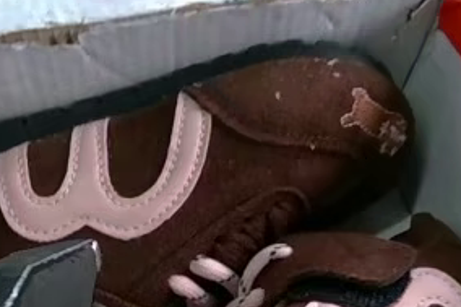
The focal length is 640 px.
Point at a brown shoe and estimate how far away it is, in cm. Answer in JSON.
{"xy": [241, 148], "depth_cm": 18.9}
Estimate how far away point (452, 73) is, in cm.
20.6
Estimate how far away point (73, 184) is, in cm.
17.7
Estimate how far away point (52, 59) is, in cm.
18.1
